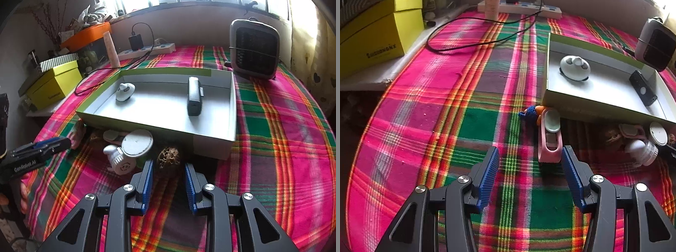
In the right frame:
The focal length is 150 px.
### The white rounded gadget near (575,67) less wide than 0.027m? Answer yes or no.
No

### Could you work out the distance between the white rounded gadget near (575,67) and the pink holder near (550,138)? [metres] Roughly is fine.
0.13m

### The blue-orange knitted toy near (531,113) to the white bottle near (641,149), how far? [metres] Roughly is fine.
0.13m

